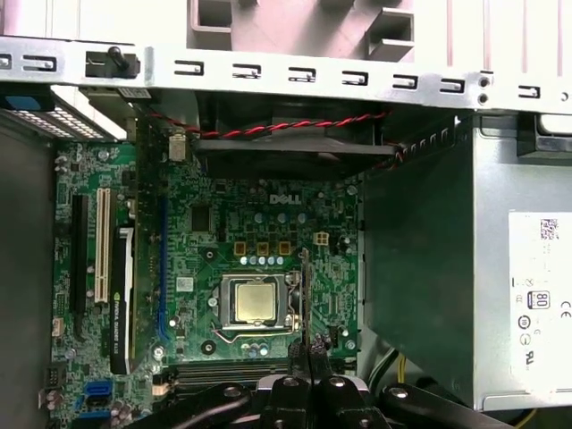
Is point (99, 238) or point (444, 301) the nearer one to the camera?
point (444, 301)

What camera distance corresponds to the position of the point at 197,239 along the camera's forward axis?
0.287 meters

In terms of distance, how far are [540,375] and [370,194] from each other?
6.73 inches

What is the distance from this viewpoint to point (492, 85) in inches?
6.06

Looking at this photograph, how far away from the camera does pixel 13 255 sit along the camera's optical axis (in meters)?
0.228

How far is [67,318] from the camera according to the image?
271 millimetres

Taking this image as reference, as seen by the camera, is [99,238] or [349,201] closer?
[99,238]

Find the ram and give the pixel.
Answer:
(304, 290)

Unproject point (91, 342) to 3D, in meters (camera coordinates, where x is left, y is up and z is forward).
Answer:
(0.152, -0.097, 0.273)

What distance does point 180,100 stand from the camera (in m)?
0.151

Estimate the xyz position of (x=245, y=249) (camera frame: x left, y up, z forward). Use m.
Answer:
(0.033, -0.025, 0.284)

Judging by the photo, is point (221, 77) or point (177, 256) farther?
point (177, 256)

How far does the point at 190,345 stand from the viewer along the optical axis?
0.283m

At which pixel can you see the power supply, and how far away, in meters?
(447,269), 0.187 meters

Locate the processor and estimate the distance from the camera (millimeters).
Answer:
(255, 303), 286 millimeters

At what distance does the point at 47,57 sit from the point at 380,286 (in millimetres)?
246

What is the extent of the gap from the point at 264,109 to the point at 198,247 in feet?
0.537

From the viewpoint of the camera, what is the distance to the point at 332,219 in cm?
30.3

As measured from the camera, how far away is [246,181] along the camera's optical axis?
0.963ft

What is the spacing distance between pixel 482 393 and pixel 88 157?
11.92 inches
